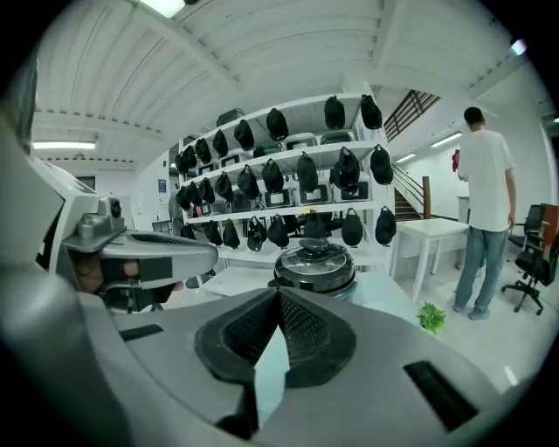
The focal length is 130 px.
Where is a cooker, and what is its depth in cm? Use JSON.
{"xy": [315, 267], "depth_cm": 33.7}
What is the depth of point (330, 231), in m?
1.898
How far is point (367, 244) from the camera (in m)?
1.121
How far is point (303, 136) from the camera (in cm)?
101.8
